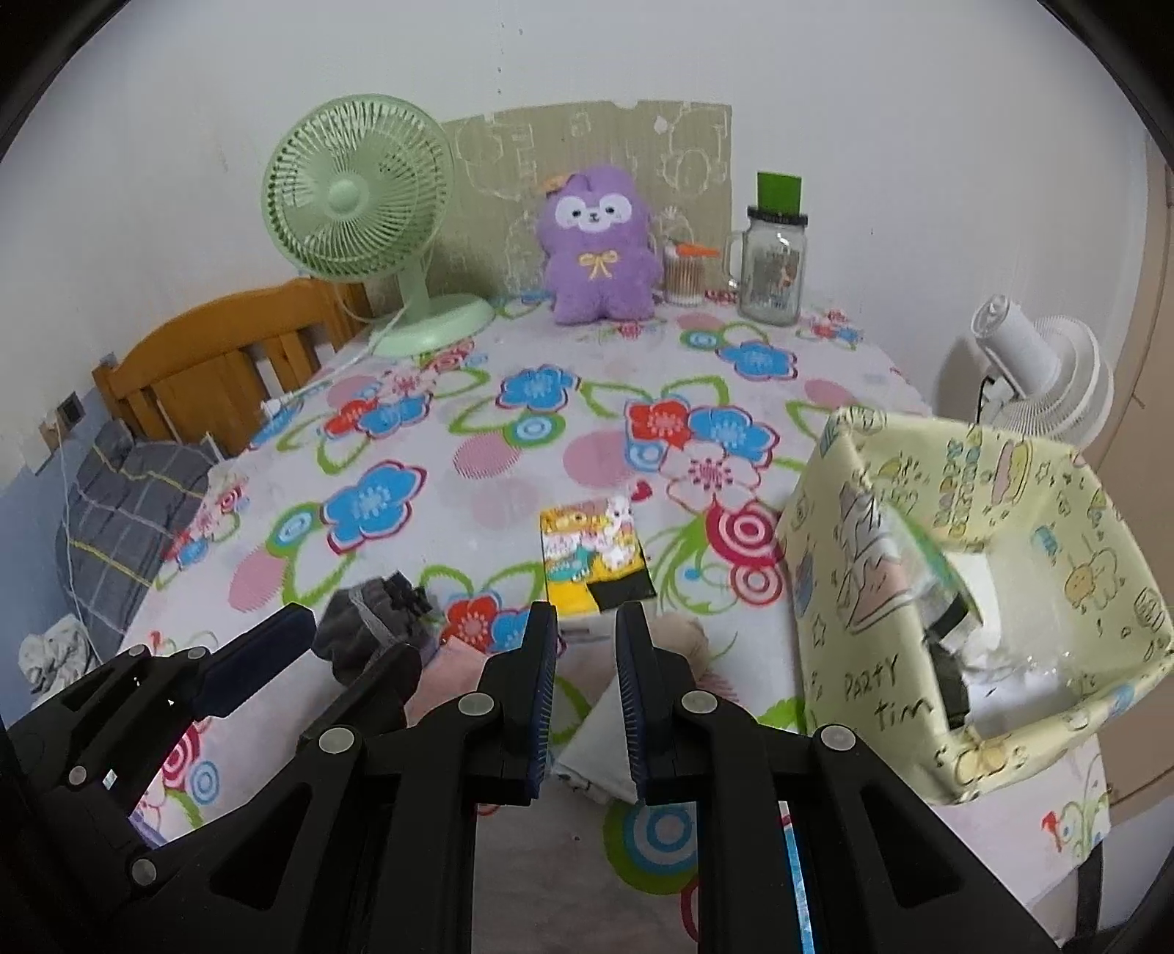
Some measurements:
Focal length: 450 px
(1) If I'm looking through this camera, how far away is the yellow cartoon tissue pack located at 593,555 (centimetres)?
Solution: It's about 23.0 centimetres away.
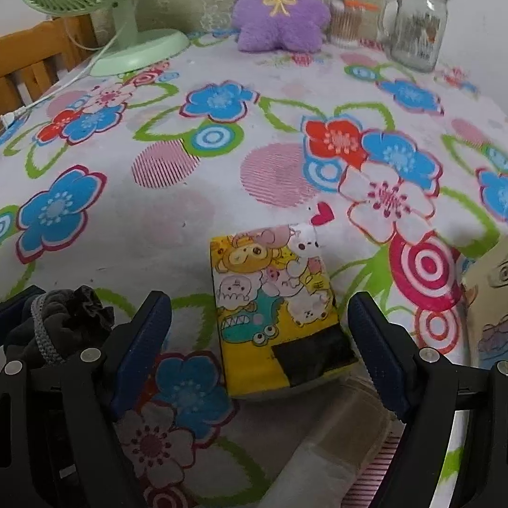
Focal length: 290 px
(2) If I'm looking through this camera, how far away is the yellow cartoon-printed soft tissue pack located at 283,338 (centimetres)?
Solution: It's about 10.7 centimetres away.
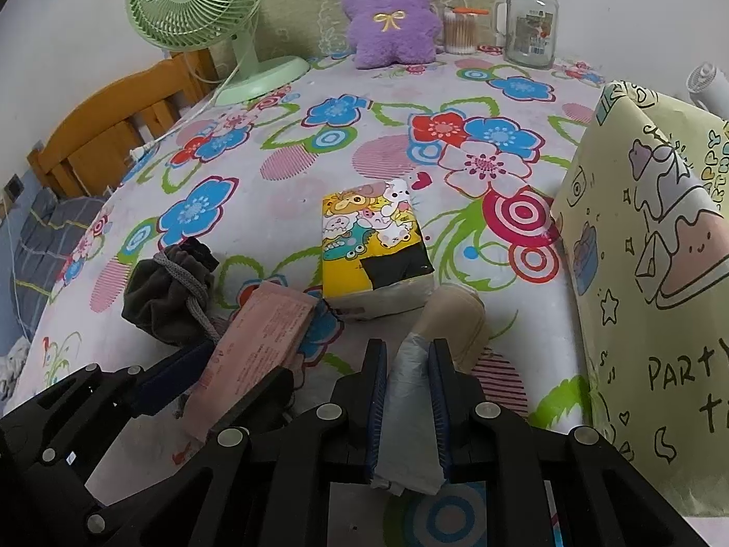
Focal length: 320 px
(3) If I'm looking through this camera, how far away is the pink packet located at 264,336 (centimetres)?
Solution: It's about 14.4 centimetres away.
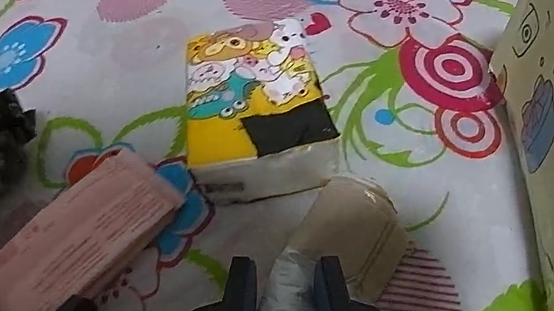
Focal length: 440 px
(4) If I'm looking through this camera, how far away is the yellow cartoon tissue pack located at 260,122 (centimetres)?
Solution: It's about 14.7 centimetres away.
